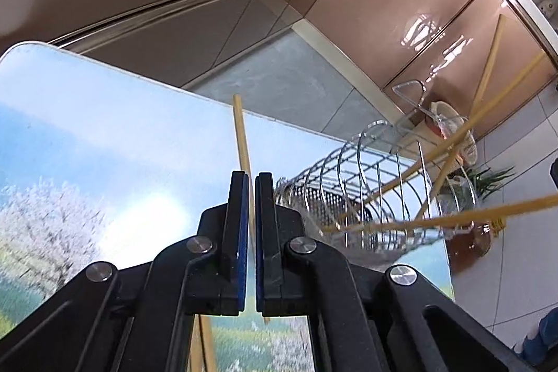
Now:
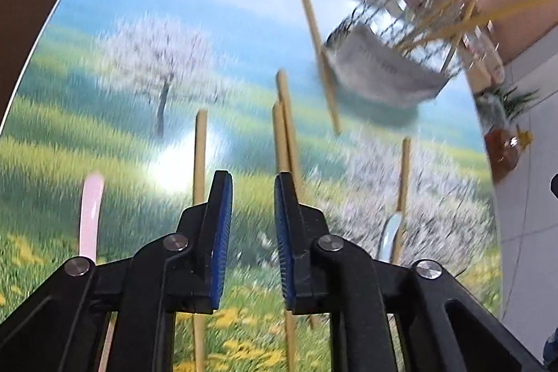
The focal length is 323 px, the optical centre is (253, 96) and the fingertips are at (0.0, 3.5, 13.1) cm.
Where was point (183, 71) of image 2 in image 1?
[81, 260]
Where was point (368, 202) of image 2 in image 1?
out of view
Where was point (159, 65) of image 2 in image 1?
[53, 252]
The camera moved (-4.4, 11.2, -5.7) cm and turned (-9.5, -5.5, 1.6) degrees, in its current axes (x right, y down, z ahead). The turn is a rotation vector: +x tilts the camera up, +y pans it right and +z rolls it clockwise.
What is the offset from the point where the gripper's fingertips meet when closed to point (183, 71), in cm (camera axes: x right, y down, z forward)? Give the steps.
In image 1: (81, 260)
Lens distortion: too large to triangulate
Estimated depth: about 27.7 cm
Right of the camera = (x - centre x) * depth / focal length = (183 - 253) * 27.7 / 323 = -6.0 cm
Down from the camera = (y - centre y) * depth / focal length = (71 - 96) * 27.7 / 323 = -2.1 cm
From the fingertips = (right, down, depth) - fingertips = (-6.0, -2.1, 27.7) - (0.0, 3.5, 13.1) = (-6.0, -5.6, 14.6) cm
Would closing now pinch that exact spot? no
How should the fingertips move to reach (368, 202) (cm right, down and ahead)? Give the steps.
In image 1: out of view, so can't triangulate
Estimated depth: about 28.3 cm
Right of the camera: about 11.1 cm
Down from the camera: about 10.1 cm
From the fingertips = (right, down, depth) - fingertips = (11.1, 10.1, 28.3) - (0.0, 3.5, 13.1) = (11.1, 6.6, 15.2) cm
Would closing now pinch that exact spot? no
